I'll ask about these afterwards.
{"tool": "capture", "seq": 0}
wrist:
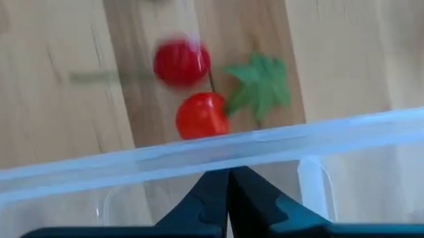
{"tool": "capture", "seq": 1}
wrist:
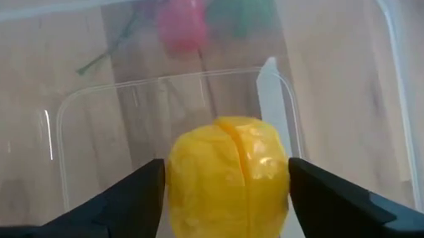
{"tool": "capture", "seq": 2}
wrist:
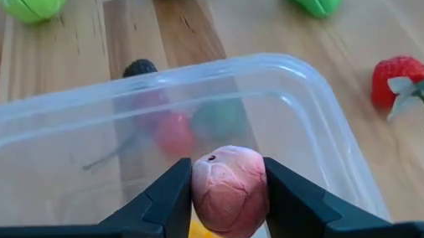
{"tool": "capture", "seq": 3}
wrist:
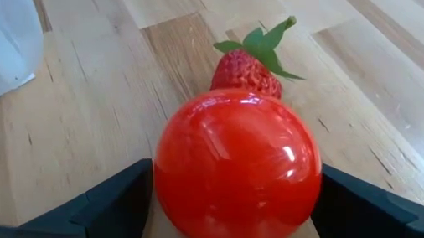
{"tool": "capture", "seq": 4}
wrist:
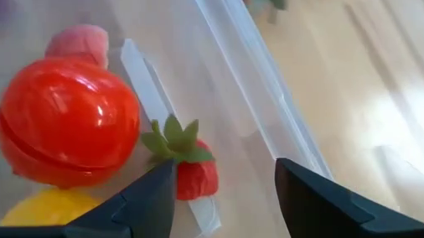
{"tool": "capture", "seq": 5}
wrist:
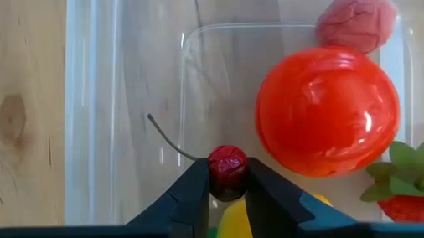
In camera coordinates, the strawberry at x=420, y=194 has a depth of eleven centimetres.
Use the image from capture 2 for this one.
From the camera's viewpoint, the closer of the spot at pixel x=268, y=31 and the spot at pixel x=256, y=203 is the spot at pixel x=256, y=203.
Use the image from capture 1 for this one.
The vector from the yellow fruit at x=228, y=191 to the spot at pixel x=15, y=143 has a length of eleven centimetres.
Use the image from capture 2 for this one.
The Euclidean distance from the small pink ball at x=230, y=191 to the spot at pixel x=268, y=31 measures sixteen centimetres.
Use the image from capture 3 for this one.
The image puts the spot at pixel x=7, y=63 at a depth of eleven centimetres.
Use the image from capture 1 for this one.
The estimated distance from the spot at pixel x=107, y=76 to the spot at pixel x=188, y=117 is five centimetres.
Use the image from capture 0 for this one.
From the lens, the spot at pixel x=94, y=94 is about thirteen centimetres away.
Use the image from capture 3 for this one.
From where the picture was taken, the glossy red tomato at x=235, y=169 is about seven centimetres away.
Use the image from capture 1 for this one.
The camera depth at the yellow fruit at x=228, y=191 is nine centimetres.
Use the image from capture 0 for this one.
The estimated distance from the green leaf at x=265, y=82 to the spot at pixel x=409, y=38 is seven centimetres.
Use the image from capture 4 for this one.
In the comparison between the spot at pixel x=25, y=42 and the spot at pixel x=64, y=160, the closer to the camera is the spot at pixel x=64, y=160.
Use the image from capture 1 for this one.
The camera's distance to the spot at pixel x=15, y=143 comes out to thirteen centimetres.
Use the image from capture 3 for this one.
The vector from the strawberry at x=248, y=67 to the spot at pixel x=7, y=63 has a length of ten centimetres.
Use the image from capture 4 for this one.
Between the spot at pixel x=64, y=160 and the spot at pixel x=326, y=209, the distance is nine centimetres.
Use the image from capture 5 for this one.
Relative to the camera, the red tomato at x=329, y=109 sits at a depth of ten centimetres.
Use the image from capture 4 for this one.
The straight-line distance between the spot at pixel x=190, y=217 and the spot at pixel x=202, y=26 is twelve centimetres.
